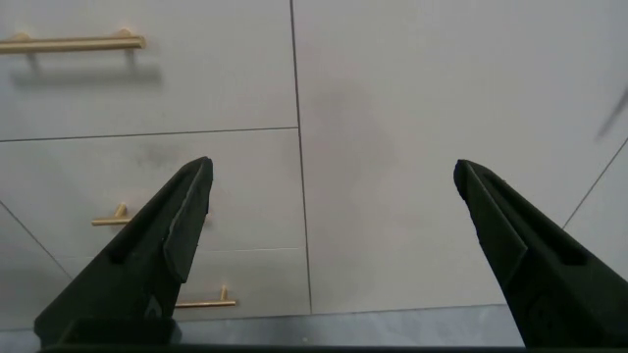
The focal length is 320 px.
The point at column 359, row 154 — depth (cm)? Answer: About 41.9 cm.
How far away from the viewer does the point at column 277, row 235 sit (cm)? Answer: About 50.7 cm.
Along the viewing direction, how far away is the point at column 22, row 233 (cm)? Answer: About 46.4 cm.
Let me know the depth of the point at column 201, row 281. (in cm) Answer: About 57.5 cm.
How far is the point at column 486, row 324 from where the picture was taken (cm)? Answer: About 69.7 cm.
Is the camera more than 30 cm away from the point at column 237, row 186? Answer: Yes.
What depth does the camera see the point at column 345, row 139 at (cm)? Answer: About 40.3 cm.
